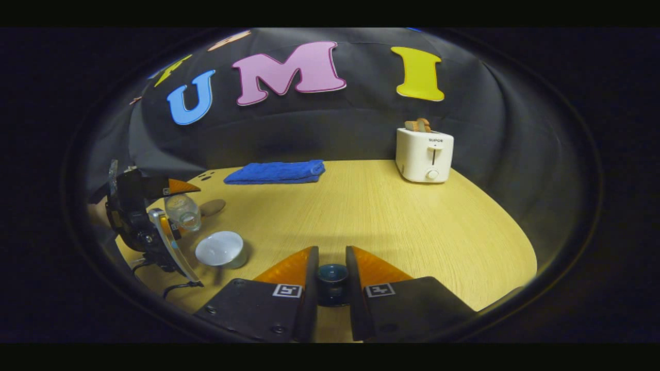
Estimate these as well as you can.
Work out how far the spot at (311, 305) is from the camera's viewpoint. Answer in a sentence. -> The z-distance from the camera to the spot at (311, 305) is 6.1 cm.
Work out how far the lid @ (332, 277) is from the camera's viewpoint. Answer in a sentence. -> The z-distance from the camera to the lid @ (332, 277) is 10.6 cm.
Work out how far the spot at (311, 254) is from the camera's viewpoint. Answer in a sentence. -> The z-distance from the camera to the spot at (311, 254) is 12.5 cm.
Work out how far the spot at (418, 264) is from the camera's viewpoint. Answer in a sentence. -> The z-distance from the camera to the spot at (418, 264) is 16.9 cm.
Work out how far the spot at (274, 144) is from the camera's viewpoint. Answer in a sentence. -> The z-distance from the camera to the spot at (274, 144) is 53.2 cm.
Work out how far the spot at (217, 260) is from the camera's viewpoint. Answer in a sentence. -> The z-distance from the camera to the spot at (217, 260) is 16.0 cm.
